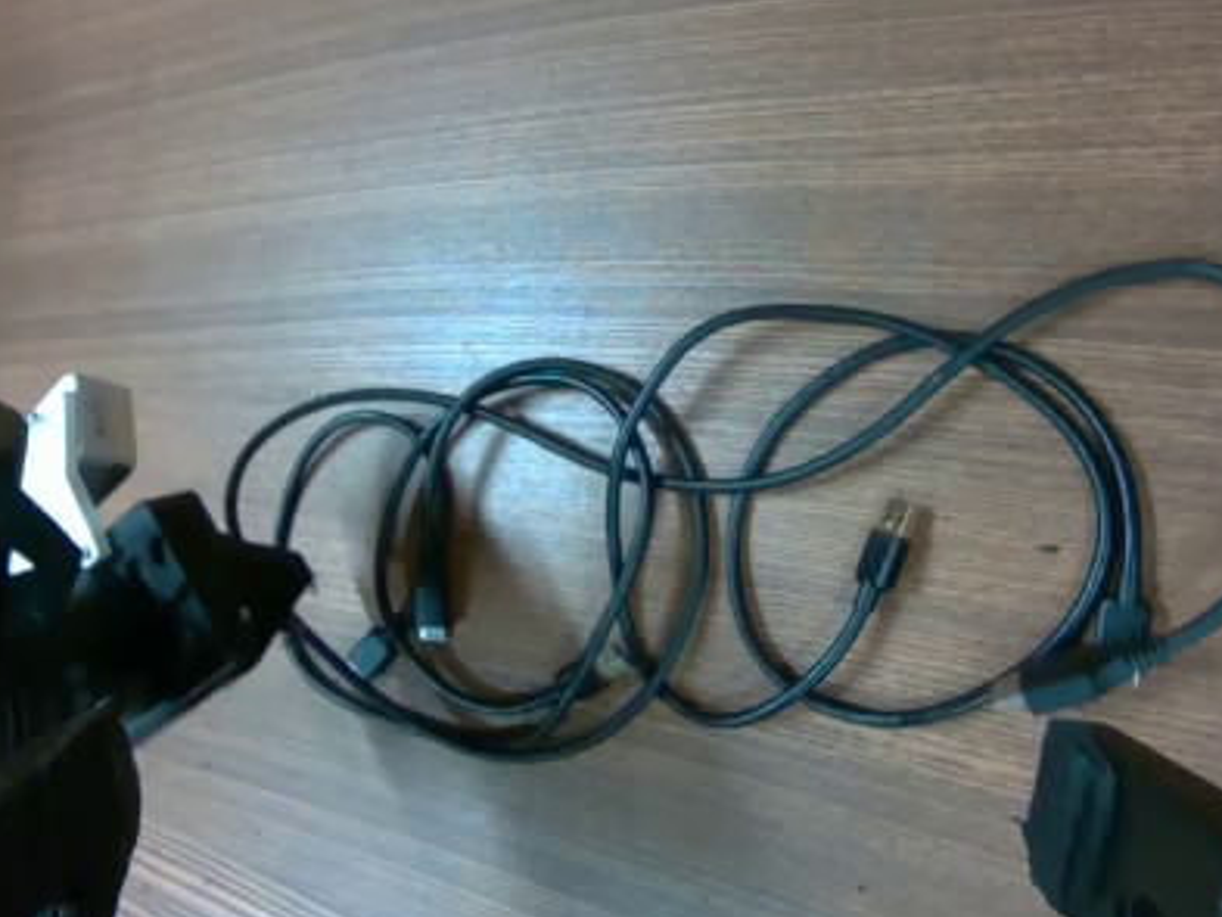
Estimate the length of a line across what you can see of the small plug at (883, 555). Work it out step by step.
Actual size ≈ 3.3 cm
Endpoints: (867, 589), (908, 506)
Apparent size = √((908 - 867)² + (589 - 506)²) = 93 px
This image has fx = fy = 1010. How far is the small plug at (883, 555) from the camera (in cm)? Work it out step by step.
Distance = focal length × actual size / apparent size = 1010 × 3.3 / 93 = 35.8 cm
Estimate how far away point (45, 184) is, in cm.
64.0
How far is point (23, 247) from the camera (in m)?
0.641
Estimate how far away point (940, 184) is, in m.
0.366
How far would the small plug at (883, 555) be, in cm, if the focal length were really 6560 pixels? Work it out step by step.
Distance = focal length × actual size / apparent size = 6560 × 3.3 / 93 = 232.8 cm
